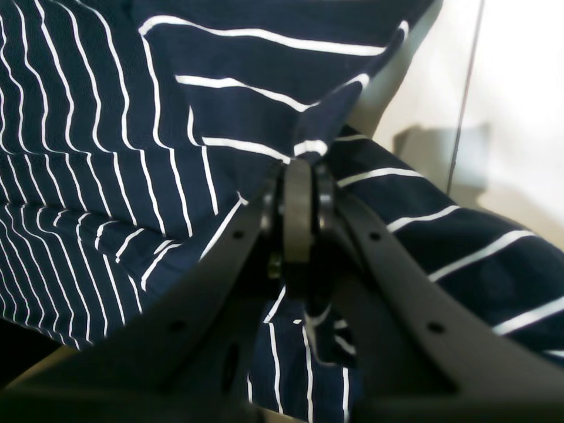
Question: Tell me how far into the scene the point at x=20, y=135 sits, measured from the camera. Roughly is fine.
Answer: 26 centimeters

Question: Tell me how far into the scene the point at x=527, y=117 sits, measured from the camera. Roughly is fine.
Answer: 13 centimeters

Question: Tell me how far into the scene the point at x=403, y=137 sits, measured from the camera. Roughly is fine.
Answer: 15 centimeters

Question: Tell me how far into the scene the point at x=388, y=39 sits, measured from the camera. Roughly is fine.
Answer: 13 centimeters

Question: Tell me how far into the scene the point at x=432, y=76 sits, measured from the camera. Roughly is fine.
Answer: 14 centimeters

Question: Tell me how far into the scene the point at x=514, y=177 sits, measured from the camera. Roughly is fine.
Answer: 14 centimeters

